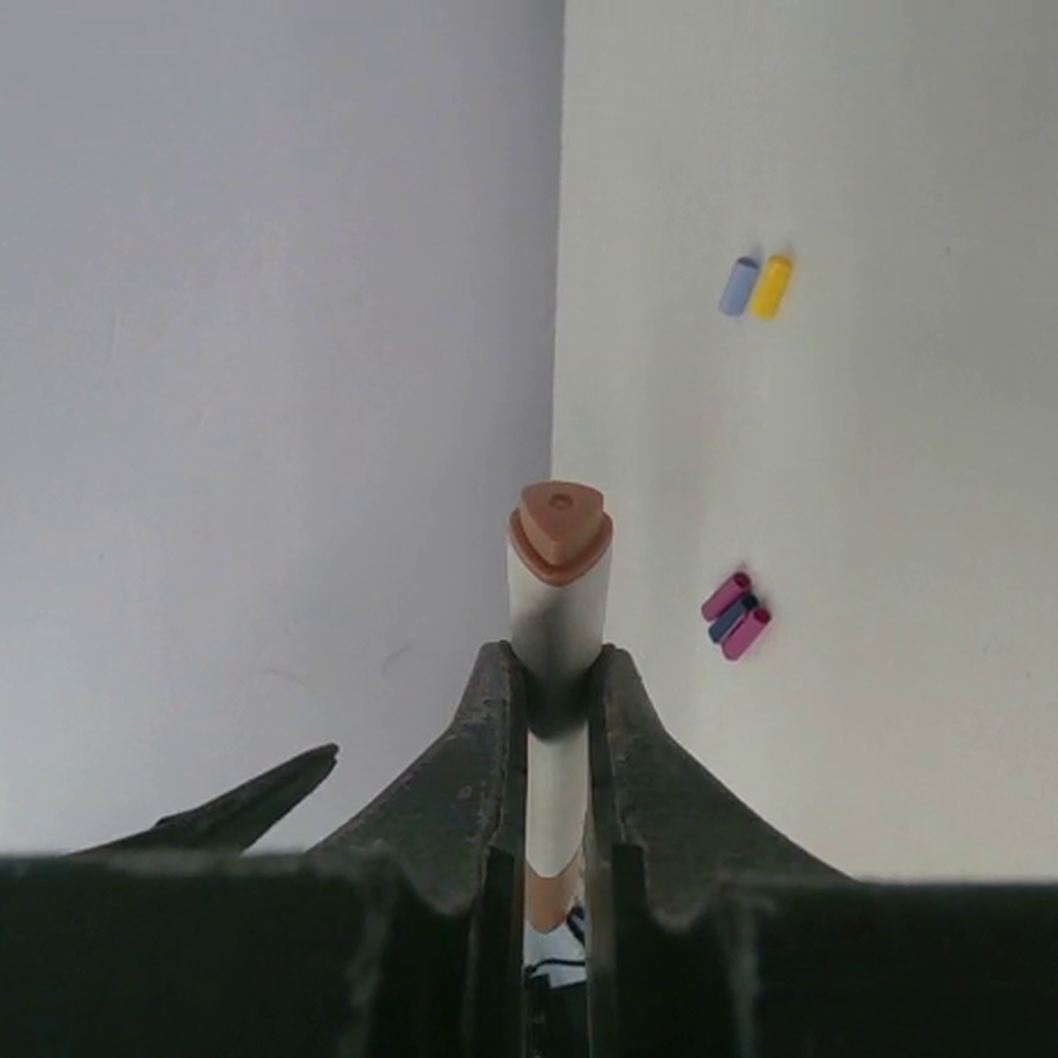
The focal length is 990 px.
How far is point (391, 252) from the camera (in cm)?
79.3
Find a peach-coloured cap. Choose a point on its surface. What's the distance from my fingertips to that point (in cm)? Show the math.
Where the fingertips would meet: at (563, 661), depth ≈ 14.9 cm
Peach-coloured cap: at (556, 526), depth ≈ 11.9 cm
Ahead = object depth - fingertip depth = 11.9 - 14.9 = -3.0 cm
Right of the fingertips ≈ -0.1 cm
Down from the fingertips ≈ -2.0 cm
Total distance = √(ahead² + right² + down²) = √((-3.0)² + (-0.1)² + (-2.0)²) = 3.6 cm
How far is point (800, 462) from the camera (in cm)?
48.2
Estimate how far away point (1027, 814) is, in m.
0.357
